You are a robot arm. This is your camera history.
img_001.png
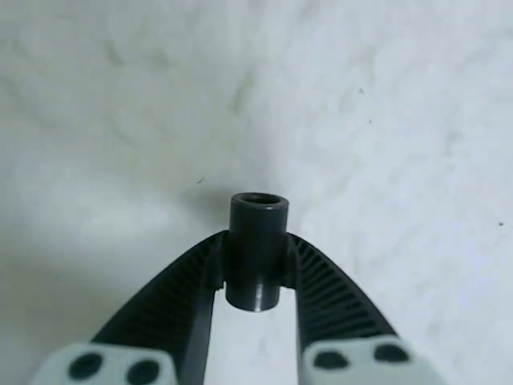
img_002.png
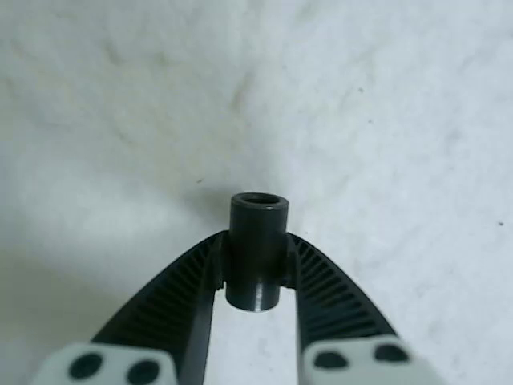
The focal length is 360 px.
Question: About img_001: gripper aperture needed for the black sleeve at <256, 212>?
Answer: 2.0 cm

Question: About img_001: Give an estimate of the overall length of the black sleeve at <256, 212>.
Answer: 4.0 cm

